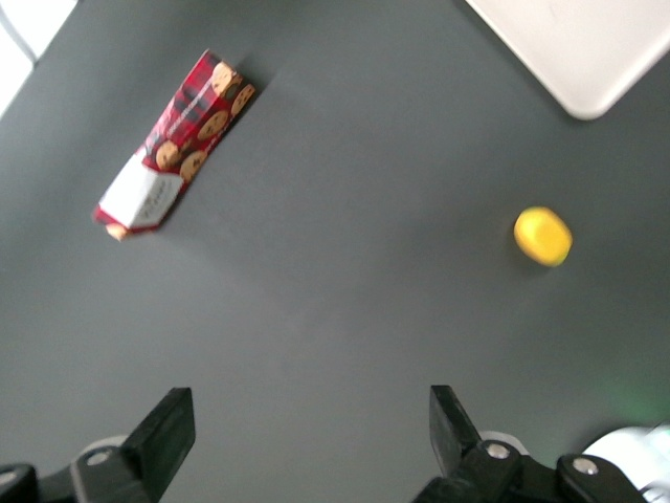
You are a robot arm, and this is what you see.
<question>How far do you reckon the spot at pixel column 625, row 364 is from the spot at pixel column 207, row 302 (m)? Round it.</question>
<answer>Around 0.60 m.</answer>
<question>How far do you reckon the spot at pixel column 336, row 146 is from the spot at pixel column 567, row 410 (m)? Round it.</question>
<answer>Around 0.51 m.</answer>
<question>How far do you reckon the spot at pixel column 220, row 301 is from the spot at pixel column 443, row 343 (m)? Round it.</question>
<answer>Around 0.32 m.</answer>
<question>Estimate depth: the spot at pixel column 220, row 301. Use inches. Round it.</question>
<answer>Around 22 in.</answer>
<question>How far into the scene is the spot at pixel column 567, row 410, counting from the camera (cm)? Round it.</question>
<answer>Around 59 cm.</answer>
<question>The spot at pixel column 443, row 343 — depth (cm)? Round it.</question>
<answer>Around 58 cm.</answer>
